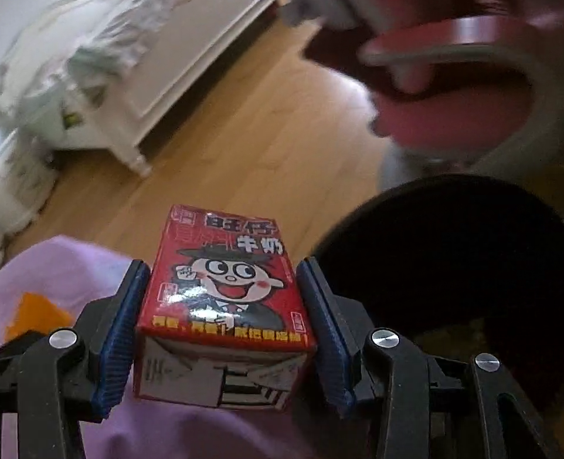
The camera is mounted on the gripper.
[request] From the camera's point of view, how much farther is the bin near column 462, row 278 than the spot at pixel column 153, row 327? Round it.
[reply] Looks like 0.3 metres.
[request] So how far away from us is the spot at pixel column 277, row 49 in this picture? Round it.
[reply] Maybe 2.0 metres.
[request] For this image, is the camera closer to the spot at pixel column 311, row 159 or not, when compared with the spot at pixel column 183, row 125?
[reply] yes
